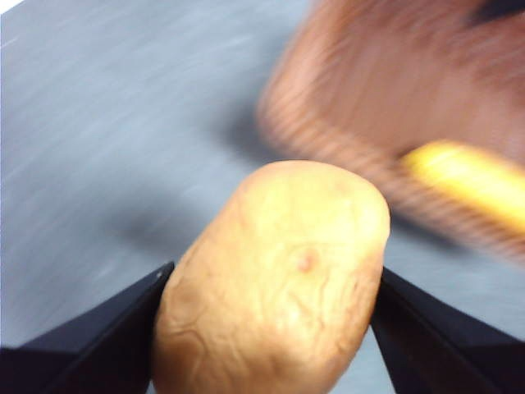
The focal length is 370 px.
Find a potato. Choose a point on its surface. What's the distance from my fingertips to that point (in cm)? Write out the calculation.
Where the fingertips would meet: pixel (268, 273), depth: about 13.3 cm
Potato: pixel (275, 280), depth: about 8.8 cm
Ahead = object depth - fingertip depth = 8.8 - 13.3 = -4.5 cm
Right of the fingertips: about 0.2 cm
Down from the fingertips: about -0.7 cm
Total distance = sqrt(ahead^2 + right^2 + down^2) = sqrt((-4.5)^2 + 0.2^2 + (-0.7)^2) = 4.6 cm
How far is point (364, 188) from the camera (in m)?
0.11
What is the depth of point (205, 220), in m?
0.39
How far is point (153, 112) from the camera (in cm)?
44.7
